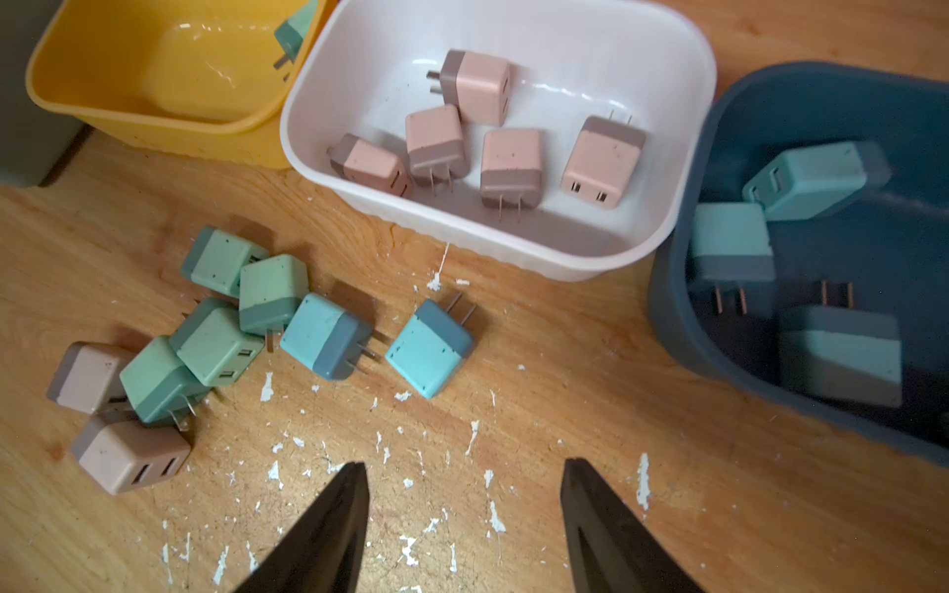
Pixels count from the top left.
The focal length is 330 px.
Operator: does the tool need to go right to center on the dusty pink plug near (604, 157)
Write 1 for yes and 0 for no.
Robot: 1
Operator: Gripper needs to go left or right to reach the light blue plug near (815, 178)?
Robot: Right.
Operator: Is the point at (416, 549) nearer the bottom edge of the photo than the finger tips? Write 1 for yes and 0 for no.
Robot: 1.
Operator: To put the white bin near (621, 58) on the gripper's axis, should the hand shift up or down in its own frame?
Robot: Up.
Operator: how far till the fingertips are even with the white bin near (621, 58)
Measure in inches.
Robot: 8.0 in.
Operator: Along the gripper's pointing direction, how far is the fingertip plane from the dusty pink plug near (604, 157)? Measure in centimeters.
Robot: 16.7 cm.
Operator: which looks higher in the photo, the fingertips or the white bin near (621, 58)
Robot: The white bin near (621, 58).
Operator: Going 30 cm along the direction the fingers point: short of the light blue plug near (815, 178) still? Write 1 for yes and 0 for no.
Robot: 0
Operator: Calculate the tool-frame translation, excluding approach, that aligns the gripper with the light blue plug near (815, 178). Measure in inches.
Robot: Right: 7.4 in / up: 2.3 in.
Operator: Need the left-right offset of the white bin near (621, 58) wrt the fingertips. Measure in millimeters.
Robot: Right: 103 mm.
